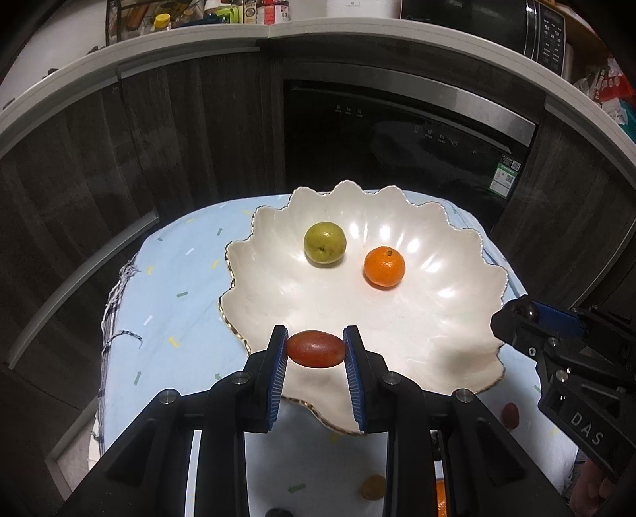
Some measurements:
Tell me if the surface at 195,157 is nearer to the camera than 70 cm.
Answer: Yes
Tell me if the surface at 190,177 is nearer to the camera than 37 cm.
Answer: No
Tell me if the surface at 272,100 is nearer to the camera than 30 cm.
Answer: No
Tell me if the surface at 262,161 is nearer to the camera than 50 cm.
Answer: No
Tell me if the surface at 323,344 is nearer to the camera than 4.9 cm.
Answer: No
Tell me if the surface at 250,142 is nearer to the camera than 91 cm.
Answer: Yes
